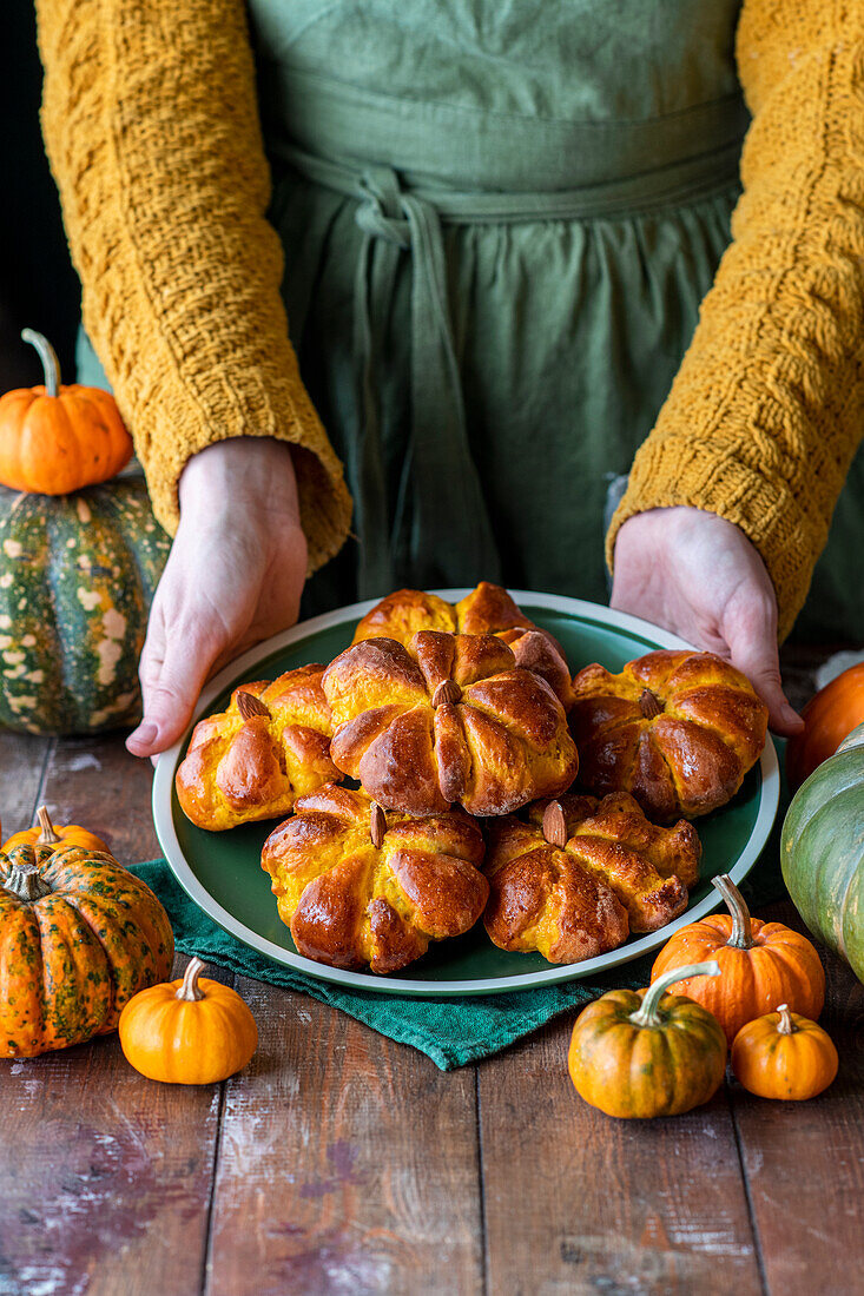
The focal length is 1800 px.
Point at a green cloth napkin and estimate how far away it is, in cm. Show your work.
Position in the image: (429, 1016)
Edge pixels: (180, 949), (777, 897)
Span in the image = sqrt((777 - 180)^2 + (949 - 897)^2) = 599 px
Real span ≈ 27.6 cm
Distance = focal length * real span / span in the image = 1800 * 27.6 / 599 = 82.9 cm
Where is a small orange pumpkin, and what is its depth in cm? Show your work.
Position in the image: (745, 964)
Edge pixels: (670, 938), (824, 992)
Span in the image = sqrt((824 - 670)^2 + (992 - 938)^2) = 163 px
Real span ≈ 7.3 cm
Distance = focal length * real span / span in the image = 1800 * 7.3 / 163 = 80.6 cm
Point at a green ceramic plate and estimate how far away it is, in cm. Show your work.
Position in the image: (475, 953)
Edge pixels: (164, 844), (776, 787)
Span in the image = sqrt((776 - 164)^2 + (844 - 787)^2) = 615 px
Real span ≈ 30.0 cm
Distance = focal length * real span / span in the image = 1800 * 30.0 / 615 = 87.8 cm
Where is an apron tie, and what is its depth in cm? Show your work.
Position in the image: (435, 401)
Edge pixels: (381, 167), (430, 587)
Span in the image = sqrt((430 - 381)^2 + (587 - 167)^2) = 423 px
Real span ≈ 28.6 cm
Distance = focal length * real span / span in the image = 1800 * 28.6 / 423 = 121.7 cm
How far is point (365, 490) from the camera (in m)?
1.214
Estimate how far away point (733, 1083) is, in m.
0.788
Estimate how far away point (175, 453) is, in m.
1.052
